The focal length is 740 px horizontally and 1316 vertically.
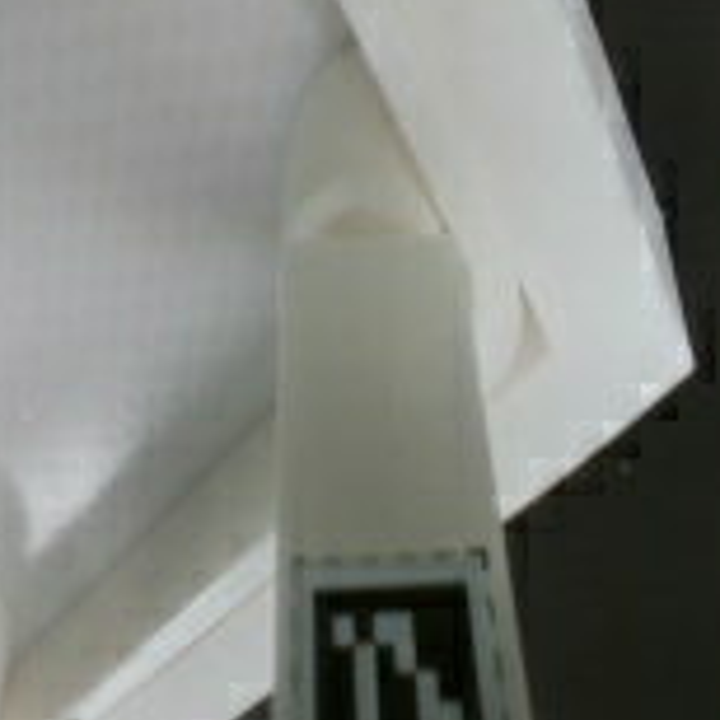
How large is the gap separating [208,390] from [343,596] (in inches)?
4.06

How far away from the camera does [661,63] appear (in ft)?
0.505

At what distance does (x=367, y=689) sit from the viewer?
0.090 m

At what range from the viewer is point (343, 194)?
0.133 metres

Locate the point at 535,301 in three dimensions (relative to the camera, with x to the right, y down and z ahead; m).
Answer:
(0.033, -0.006, 0.142)

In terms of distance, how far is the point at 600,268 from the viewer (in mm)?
139

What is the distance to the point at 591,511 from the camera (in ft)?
0.679

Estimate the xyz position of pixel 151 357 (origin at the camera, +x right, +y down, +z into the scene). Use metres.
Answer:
(-0.053, 0.000, 0.188)

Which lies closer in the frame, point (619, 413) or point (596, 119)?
point (596, 119)

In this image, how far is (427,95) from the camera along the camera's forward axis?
4.96 inches

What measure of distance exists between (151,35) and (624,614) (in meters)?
0.164

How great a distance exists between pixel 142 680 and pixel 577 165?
13.7cm

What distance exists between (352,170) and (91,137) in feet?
0.215

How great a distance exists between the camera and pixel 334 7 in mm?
150

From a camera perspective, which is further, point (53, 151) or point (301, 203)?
point (53, 151)

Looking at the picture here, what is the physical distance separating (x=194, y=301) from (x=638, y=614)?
142mm

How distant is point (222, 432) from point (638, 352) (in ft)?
0.345

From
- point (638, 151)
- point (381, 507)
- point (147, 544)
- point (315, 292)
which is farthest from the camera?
point (147, 544)

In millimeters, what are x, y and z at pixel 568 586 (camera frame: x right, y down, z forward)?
(62, 38, 220)

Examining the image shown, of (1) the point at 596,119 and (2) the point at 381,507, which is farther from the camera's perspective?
(1) the point at 596,119

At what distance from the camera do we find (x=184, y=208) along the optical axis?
0.557ft

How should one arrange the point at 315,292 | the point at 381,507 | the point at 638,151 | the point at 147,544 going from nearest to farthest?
the point at 381,507, the point at 315,292, the point at 638,151, the point at 147,544

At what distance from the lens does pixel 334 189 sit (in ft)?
0.439
